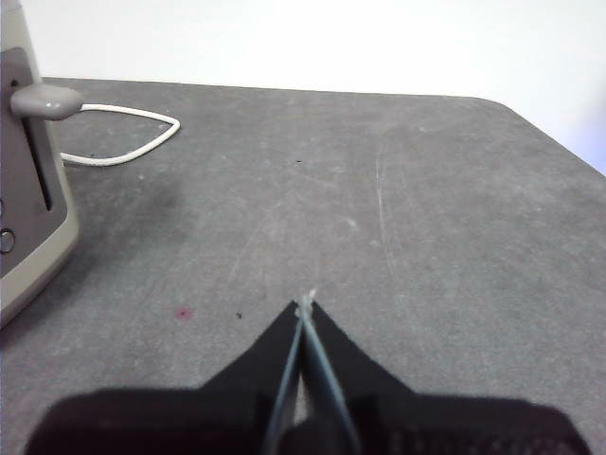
(1) Determine whether pixel (183, 228) is positioned at a distance of less than 0.7m from the camera.
Solution: yes
(2) Pixel (358, 185) from the toaster @ (26, 218), distance? Give it in meters. Number only.
Solution: 0.302
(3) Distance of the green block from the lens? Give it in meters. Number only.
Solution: not in frame
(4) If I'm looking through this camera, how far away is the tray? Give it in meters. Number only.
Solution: can't see any tray
